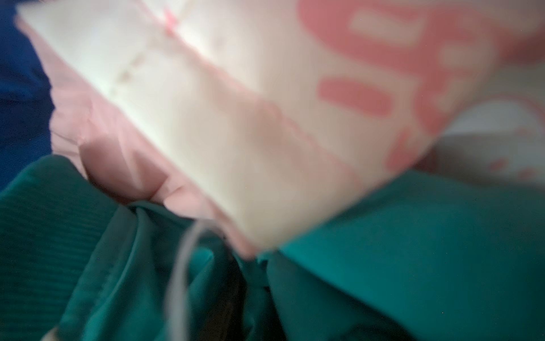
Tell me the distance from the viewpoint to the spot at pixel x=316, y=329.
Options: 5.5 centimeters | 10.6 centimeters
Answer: 5.5 centimeters
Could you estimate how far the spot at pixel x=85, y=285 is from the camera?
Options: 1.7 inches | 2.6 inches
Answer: 2.6 inches
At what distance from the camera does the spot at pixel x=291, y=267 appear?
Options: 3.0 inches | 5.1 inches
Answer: 3.0 inches
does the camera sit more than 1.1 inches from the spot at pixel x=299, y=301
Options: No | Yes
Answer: Yes
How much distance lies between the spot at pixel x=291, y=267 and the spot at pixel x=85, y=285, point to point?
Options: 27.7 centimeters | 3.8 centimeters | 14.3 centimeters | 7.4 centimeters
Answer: 7.4 centimeters
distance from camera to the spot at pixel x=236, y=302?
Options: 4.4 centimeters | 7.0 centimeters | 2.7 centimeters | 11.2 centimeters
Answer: 7.0 centimeters
